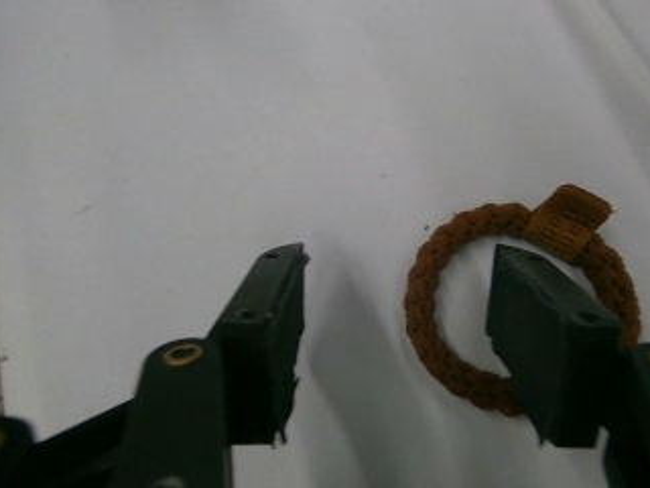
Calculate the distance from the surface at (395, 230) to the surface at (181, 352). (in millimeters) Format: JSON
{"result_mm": 70}
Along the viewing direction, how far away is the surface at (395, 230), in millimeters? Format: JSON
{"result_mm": 119}
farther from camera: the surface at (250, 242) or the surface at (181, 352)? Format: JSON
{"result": "surface at (250, 242)"}
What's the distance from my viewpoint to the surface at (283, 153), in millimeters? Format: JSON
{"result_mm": 130}
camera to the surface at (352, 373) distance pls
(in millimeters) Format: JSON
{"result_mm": 111}
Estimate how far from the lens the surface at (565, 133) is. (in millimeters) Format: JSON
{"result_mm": 118}
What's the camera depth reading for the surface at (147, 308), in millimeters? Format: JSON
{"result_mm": 125}
